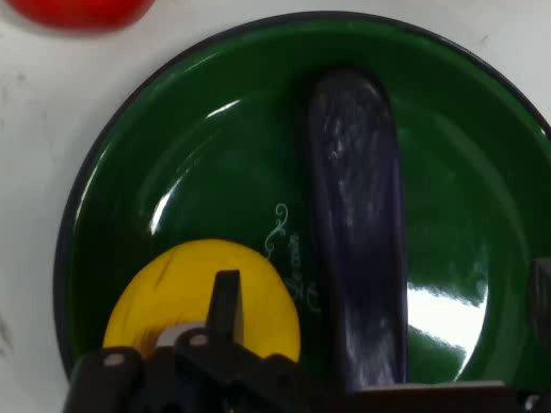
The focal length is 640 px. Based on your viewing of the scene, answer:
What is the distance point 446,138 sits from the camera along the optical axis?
0.937 feet

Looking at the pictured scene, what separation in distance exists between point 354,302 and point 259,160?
0.077 m

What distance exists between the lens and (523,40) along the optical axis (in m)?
0.298

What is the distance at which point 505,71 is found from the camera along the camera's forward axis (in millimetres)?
297

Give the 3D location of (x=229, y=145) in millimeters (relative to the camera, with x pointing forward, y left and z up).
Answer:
(283, 20, 27)

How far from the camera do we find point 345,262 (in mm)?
250

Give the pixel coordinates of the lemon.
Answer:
[204, 299]

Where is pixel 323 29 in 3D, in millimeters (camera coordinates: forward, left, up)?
(262, -19, 72)

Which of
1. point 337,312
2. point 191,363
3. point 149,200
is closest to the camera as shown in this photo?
point 191,363

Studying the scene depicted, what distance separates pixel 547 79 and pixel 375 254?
4.92 inches

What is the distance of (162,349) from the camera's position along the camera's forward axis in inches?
5.53

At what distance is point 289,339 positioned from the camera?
23.8 cm

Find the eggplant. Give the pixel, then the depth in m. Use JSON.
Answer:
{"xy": [357, 231], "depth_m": 0.251}

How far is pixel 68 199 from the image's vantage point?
0.254 metres

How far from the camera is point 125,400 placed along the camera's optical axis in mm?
116

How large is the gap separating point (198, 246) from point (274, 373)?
0.133 m

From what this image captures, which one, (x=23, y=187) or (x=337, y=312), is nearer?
(x=337, y=312)

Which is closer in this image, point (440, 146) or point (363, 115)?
point (363, 115)

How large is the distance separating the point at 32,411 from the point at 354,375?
13.9 centimetres
